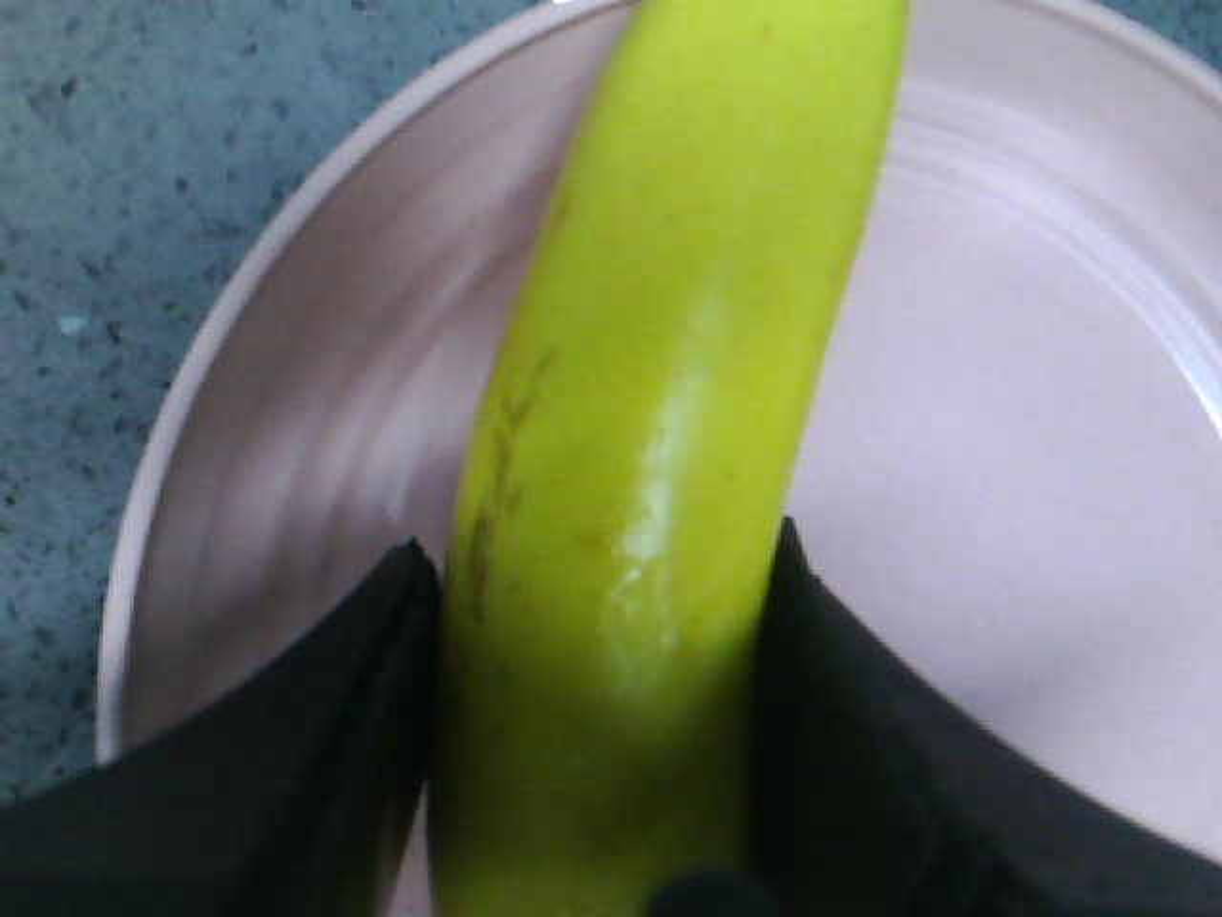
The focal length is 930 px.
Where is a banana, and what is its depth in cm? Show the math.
Position in the image: (642, 419)
Edges: (477, 419), (786, 480)
Size in the image = sqrt((786 - 477)^2 + (480 - 419)^2) = 315 px
Real size: about 3.7 cm
Depth = focal length * real size / size in the image = 930 * 3.7 / 315 = 10.9 cm
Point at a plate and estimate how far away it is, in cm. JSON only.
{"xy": [1007, 497], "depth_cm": 15.0}
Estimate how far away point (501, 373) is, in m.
0.110
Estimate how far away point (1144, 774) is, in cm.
14.8
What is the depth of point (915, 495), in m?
0.148
